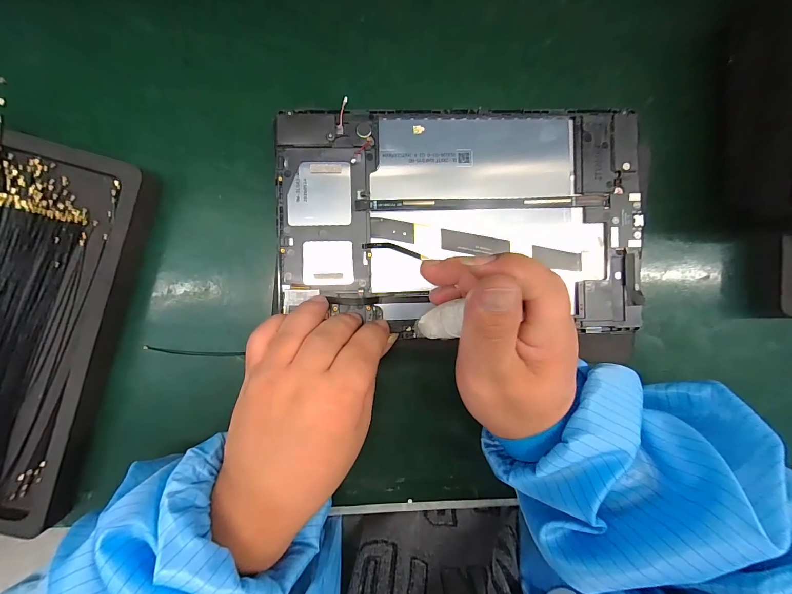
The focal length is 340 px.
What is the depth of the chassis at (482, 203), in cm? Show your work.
Edge pixels: (276, 219), (643, 219)
True size: about 24.3 cm
Apparent size = 643 - 276 = 367 px
Distance = focal length * true size / apparent size = 340 * 24.3 / 367 = 22.5 cm
